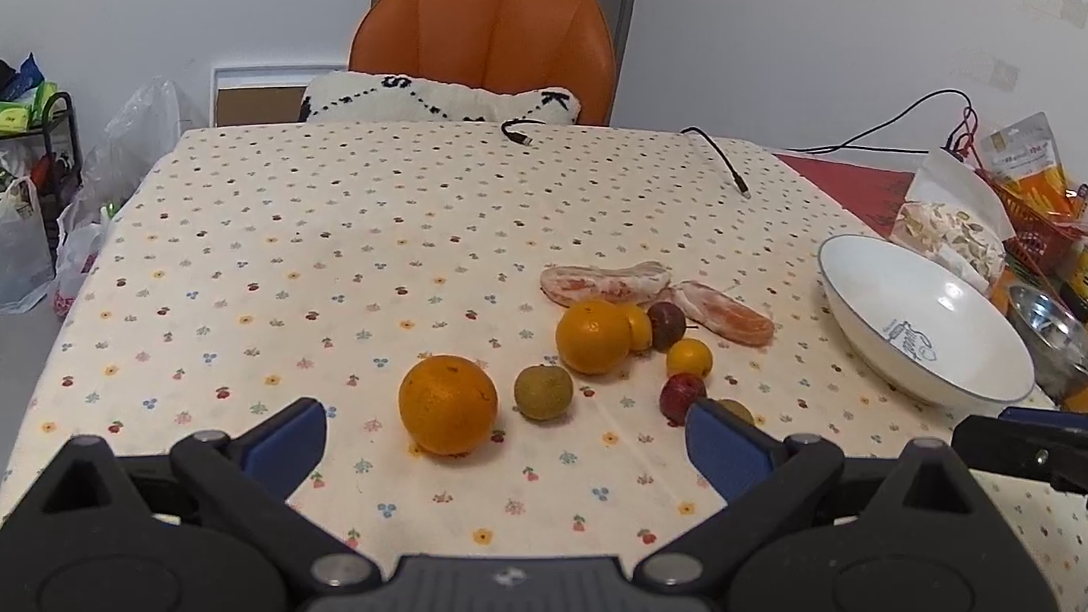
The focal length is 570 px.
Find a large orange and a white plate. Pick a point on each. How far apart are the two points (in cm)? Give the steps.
Large orange: pixel (448, 398), depth ≈ 22.0 cm
White plate: pixel (926, 329), depth ≈ 36.4 cm
Difference across the image ≈ 36.0 cm
Depth difference = 36.4 − 22.0 = 14.4 cm
Total distance = √(difference across the image² + depth difference²) = √(36.0² + 14.4²) = 38.8 cm
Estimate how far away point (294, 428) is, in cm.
12.1
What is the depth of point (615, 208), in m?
0.471
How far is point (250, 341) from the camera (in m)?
0.271
